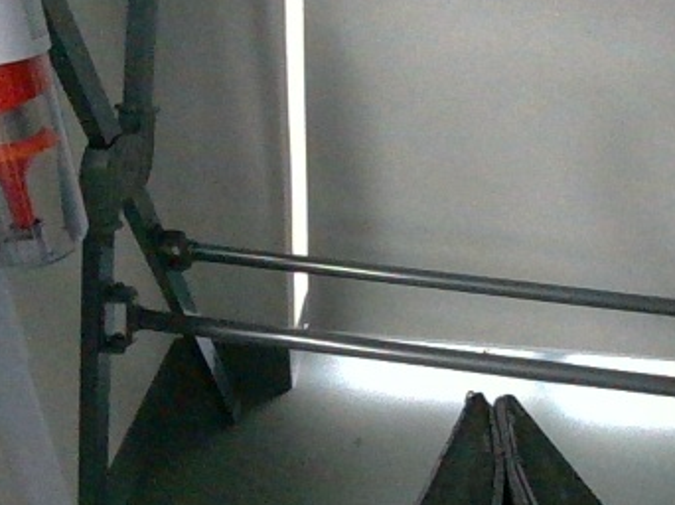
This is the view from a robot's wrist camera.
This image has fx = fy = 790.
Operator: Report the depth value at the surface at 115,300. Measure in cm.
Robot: 100.2
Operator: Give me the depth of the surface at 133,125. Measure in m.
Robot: 1.008
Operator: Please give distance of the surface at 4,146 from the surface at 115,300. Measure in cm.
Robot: 42.9
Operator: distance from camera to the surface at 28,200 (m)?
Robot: 0.626
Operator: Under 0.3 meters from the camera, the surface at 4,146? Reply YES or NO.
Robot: NO
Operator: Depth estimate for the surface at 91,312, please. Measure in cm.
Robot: 99.8
